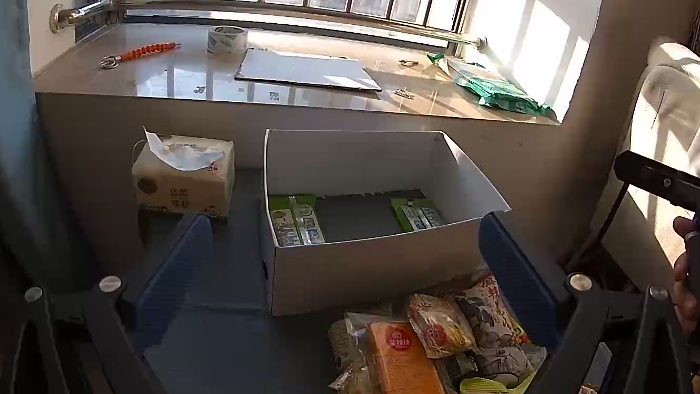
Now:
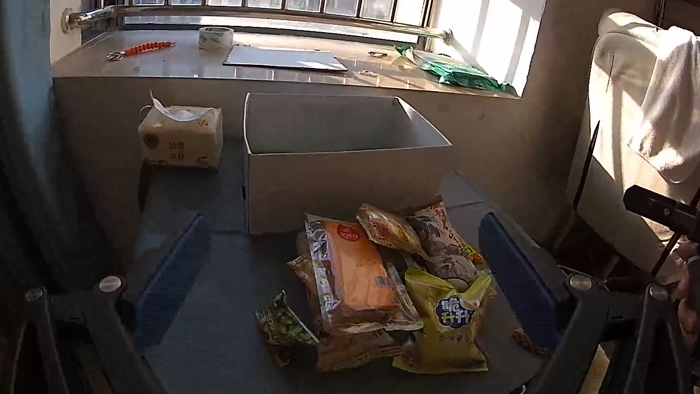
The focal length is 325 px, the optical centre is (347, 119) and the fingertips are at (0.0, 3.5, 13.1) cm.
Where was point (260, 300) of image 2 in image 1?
out of view
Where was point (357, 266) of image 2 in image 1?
[410, 384]
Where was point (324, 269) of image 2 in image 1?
out of view
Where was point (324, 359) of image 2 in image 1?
out of view
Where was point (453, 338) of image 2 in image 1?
out of view
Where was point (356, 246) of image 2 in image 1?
[407, 356]
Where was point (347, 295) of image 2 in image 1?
out of view
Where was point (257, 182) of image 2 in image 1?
[286, 273]
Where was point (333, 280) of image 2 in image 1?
out of view
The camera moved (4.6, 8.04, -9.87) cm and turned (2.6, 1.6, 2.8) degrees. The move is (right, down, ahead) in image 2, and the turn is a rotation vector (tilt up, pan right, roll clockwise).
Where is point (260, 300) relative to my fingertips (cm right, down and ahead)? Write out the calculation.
Same point in image 1: out of view, so can't triangulate
Depth by eye ≈ 29.3 cm
Right of the camera ≈ -9.2 cm
Down from the camera ≈ 19.0 cm
From the fingertips = (right, down, depth) − fingertips = (-9.2, 19.0, 29.3) − (0.0, 3.5, 13.1) = (-9.2, 15.5, 16.2) cm
Would the fingertips close on that exact spot? no
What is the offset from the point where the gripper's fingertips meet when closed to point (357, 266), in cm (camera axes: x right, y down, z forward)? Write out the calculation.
Same point in image 1: (410, 384)
Lens distortion: too large to triangulate
Depth by eye ≈ 27.6 cm
Right of the camera ≈ 0.9 cm
Down from the camera ≈ 13.5 cm
From the fingertips = (right, down, depth) − fingertips = (0.9, 13.5, 27.6) − (0.0, 3.5, 13.1) = (0.9, 10.0, 14.5) cm
Would the fingertips close on that exact spot? no
